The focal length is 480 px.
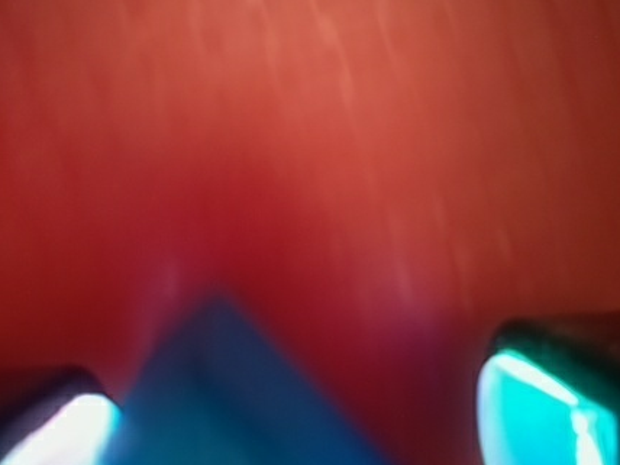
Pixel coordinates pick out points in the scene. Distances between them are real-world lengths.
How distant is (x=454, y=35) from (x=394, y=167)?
2.9 centimetres

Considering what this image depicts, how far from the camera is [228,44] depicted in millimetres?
91

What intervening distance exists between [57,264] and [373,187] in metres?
0.06

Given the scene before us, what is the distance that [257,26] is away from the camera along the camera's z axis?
0.297 feet

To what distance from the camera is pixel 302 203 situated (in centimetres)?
9.4

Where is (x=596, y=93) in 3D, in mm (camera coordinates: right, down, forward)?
(59, -28, 96)

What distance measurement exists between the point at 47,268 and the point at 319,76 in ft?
0.21

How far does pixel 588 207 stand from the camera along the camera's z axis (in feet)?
0.32

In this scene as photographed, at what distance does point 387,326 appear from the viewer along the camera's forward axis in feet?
0.32

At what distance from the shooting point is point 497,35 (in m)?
0.09

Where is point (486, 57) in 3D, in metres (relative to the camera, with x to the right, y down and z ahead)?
(0.035, -0.035, 0.094)

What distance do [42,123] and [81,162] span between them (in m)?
0.01

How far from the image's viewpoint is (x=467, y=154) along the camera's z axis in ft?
0.31

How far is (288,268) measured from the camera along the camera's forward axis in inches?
3.71

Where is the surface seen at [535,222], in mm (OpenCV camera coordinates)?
(46, -2, 97)

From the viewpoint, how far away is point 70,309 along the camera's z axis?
0.09m

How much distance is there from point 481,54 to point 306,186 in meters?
0.04

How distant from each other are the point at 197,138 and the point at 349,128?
3.0 centimetres
